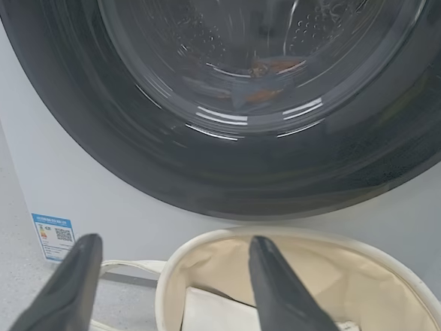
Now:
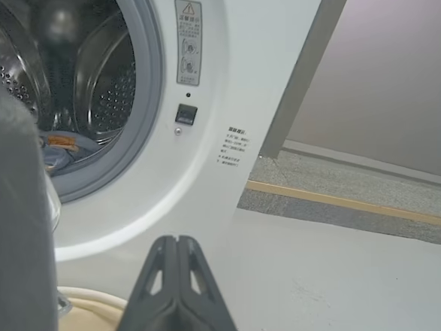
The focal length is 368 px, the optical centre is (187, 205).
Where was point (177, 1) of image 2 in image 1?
out of view
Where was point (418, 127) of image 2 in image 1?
out of view
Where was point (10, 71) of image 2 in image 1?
[205, 8]
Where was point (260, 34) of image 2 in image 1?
out of view
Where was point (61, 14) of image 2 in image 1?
out of view
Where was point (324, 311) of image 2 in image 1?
out of view
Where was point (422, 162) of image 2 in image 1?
out of view
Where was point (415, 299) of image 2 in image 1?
out of view
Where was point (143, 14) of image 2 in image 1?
out of view
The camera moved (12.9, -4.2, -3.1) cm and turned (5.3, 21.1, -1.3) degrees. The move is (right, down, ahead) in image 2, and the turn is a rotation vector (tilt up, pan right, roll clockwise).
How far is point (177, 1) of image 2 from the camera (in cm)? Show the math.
In image 1: out of view, so can't triangulate
Depth ≈ 35.1 cm
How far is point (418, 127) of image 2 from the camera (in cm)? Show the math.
In image 1: out of view, so can't triangulate
Depth ≈ 142.6 cm
